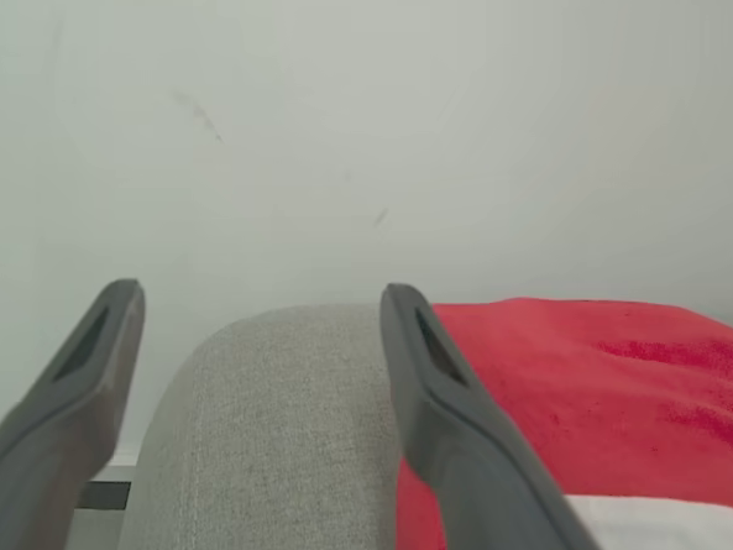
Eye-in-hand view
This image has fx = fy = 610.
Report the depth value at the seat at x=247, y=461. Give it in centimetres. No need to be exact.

27 cm

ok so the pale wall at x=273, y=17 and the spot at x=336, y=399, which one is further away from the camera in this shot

The pale wall at x=273, y=17

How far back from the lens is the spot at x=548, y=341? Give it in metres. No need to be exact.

0.21 m

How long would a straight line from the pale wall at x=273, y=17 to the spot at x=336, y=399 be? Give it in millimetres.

293 mm

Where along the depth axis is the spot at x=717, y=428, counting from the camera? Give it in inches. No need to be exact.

8 in

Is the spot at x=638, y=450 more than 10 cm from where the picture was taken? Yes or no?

Yes

